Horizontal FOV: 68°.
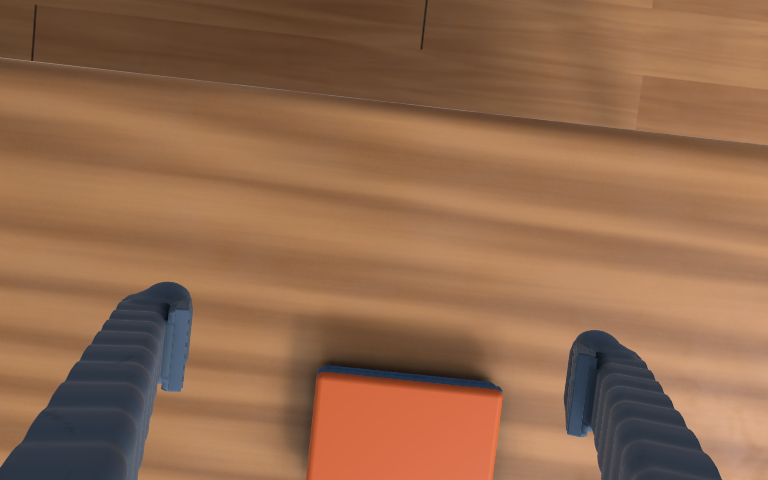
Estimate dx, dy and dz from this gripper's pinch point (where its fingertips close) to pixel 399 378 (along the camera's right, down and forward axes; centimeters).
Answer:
(1.3, 3.9, 10.2)

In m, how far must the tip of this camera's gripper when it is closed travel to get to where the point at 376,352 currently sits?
0.124

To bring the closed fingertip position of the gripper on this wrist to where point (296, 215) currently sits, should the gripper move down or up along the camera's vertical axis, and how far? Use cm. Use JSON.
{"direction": "up", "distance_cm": 7.5}

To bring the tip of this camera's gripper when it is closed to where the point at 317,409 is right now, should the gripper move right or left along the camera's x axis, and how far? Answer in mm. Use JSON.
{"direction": "left", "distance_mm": 43}

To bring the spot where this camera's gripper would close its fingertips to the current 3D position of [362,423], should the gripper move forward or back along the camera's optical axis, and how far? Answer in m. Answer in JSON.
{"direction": "forward", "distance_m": 0.096}

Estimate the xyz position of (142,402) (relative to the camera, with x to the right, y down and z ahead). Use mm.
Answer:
(-65, 44, 154)

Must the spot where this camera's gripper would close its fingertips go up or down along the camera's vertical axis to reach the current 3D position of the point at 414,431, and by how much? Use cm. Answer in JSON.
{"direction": "down", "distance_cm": 7.4}

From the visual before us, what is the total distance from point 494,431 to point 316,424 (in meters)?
0.123

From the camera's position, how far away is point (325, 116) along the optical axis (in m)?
0.407

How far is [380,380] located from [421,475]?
7.2 centimetres

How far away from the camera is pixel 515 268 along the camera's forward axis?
41.7 centimetres

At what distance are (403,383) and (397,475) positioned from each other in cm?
6.4

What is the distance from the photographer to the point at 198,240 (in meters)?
0.412

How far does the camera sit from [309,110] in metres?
0.407

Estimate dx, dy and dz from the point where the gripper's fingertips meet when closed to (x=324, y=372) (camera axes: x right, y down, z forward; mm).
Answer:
(-39, 34, 98)

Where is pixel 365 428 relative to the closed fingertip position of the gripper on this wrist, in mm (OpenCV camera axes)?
(-10, 72, 96)

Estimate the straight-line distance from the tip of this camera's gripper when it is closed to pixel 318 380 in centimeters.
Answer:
11.1

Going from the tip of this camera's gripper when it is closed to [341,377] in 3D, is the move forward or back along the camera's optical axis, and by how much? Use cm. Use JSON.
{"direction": "forward", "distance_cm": 9.5}

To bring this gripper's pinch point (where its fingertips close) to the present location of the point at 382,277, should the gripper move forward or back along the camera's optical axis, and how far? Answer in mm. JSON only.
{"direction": "forward", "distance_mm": 118}

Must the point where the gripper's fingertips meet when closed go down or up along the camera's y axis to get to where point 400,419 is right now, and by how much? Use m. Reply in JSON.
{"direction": "down", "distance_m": 0.066}
